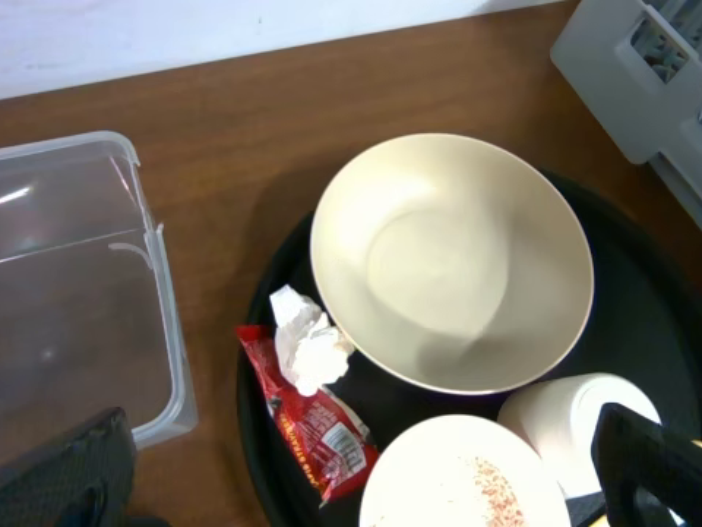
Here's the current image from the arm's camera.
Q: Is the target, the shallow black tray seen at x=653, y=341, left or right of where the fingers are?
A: Right.
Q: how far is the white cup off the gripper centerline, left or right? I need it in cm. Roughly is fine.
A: 11 centimetres to the right.
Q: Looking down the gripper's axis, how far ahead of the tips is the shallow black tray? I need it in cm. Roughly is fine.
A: 24 centimetres.
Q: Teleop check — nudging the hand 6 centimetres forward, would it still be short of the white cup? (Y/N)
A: Y.
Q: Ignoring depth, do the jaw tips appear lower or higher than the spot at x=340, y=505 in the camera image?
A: Higher.
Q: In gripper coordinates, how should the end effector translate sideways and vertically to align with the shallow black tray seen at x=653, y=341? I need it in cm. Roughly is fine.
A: 23 centimetres to the right; 15 centimetres down.
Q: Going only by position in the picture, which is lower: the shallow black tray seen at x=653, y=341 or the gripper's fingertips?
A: The gripper's fingertips.
